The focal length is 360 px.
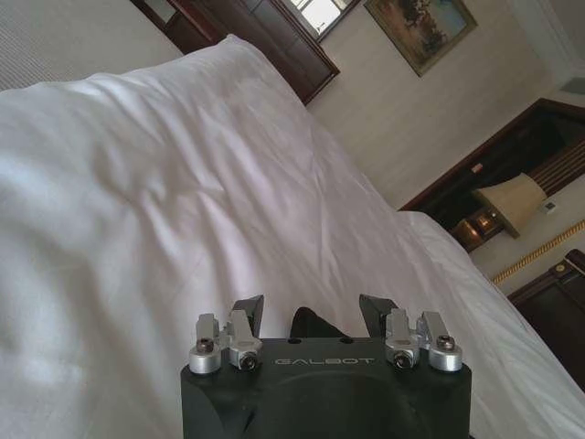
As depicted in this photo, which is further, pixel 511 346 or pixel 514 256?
pixel 514 256

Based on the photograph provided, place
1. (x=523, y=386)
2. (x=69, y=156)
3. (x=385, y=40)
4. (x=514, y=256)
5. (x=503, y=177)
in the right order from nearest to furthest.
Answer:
(x=69, y=156)
(x=523, y=386)
(x=514, y=256)
(x=385, y=40)
(x=503, y=177)

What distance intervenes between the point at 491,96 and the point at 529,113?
0.376 meters

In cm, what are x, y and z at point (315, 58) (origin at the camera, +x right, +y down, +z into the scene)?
(16.6, -127.5, 276.2)

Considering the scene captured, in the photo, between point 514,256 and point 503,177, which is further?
point 503,177

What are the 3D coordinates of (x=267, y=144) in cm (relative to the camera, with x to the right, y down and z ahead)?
(-4.4, -13.2, 59.0)

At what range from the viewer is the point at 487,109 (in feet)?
11.272

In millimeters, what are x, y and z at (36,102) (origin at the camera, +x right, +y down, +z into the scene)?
(-171, -81, 236)

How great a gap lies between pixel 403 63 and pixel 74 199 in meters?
3.538

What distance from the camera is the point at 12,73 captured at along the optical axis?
1.646 ft

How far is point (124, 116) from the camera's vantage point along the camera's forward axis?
293 mm

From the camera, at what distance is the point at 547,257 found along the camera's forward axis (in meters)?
2.260

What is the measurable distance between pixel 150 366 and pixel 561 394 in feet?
3.606

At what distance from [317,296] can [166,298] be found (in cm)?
16.3

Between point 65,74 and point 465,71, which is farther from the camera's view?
point 465,71

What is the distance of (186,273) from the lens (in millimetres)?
230

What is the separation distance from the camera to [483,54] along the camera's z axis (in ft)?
10.533

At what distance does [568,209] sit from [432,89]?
1.599 meters

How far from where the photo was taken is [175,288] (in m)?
0.215

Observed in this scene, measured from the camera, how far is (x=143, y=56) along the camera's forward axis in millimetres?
961

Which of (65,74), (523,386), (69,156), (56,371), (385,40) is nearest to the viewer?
(56,371)

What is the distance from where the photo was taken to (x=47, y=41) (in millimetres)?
629

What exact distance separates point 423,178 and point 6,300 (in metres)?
3.924
